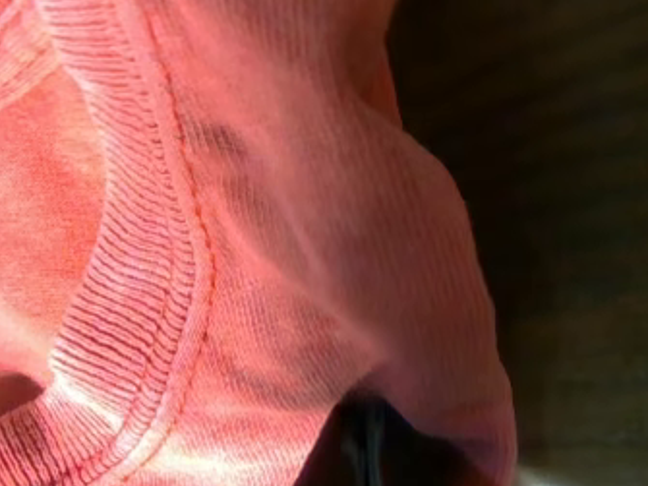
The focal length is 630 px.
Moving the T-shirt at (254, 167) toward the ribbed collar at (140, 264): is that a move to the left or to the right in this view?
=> left
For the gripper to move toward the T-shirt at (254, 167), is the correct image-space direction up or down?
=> up
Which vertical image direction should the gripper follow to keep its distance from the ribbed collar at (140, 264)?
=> down
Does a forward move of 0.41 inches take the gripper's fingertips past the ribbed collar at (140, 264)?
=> nope
